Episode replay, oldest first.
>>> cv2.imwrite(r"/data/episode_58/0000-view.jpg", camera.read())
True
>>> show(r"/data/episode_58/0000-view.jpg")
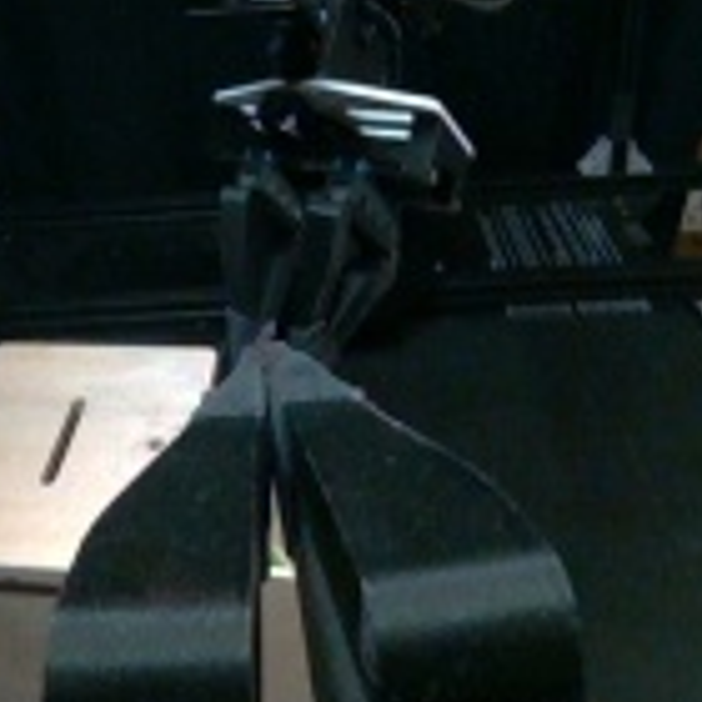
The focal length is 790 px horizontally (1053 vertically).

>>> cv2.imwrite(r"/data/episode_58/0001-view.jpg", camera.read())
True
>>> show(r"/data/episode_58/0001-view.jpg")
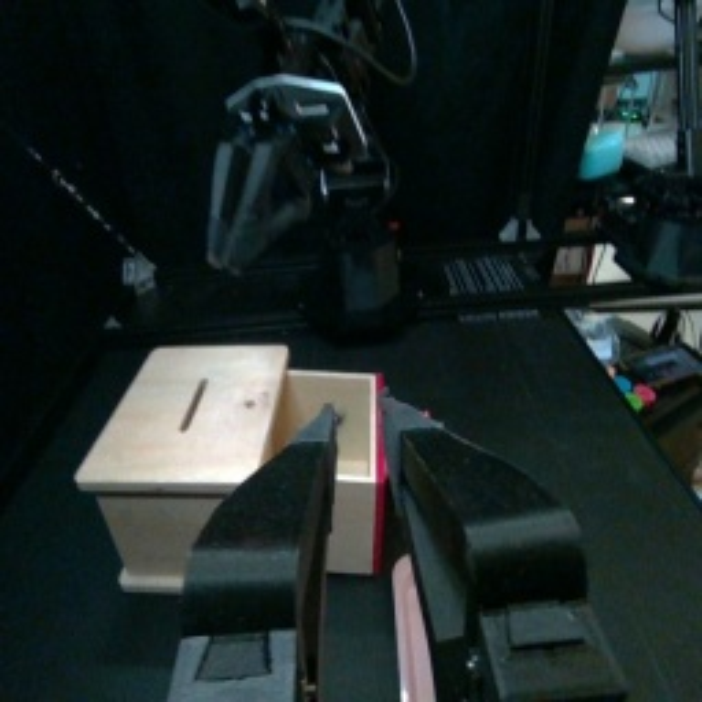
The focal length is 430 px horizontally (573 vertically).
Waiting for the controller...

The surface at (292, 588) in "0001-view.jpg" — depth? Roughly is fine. 7 centimeters
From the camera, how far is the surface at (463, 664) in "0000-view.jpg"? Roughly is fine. 7 centimeters
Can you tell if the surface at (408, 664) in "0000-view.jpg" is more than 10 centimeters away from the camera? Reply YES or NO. NO
